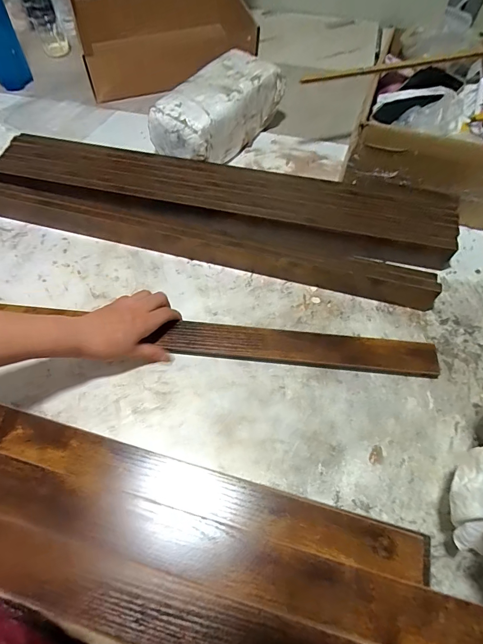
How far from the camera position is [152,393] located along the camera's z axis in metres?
0.436

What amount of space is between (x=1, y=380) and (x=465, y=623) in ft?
1.735

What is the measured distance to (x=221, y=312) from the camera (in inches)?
20.16

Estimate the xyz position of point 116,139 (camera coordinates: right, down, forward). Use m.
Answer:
(-0.256, -0.364, 0.734)

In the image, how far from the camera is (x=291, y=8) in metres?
1.035

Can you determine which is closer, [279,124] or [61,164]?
[61,164]

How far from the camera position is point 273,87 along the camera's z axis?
67.7 cm

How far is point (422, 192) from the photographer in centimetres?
60.2

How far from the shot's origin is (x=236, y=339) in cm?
47.0

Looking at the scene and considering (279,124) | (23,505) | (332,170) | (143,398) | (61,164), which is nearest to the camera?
(23,505)

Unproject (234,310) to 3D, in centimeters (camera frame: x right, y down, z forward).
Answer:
(-1.2, -1.3, 51.6)

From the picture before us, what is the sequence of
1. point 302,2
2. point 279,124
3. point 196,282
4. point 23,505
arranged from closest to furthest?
point 23,505, point 196,282, point 279,124, point 302,2

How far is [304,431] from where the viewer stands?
424 mm

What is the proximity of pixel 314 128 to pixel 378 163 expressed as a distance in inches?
11.10

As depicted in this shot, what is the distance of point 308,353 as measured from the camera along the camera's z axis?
1.527ft

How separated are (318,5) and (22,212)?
96.6 cm

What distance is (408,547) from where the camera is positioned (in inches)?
11.61

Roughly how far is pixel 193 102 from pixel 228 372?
0.436m

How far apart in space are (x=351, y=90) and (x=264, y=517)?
0.789 m

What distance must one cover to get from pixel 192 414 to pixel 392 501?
24.4 cm

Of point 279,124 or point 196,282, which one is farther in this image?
point 279,124

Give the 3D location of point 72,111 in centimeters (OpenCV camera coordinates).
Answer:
(-35.5, -43.4, 75.7)

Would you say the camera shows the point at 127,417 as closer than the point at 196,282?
Yes
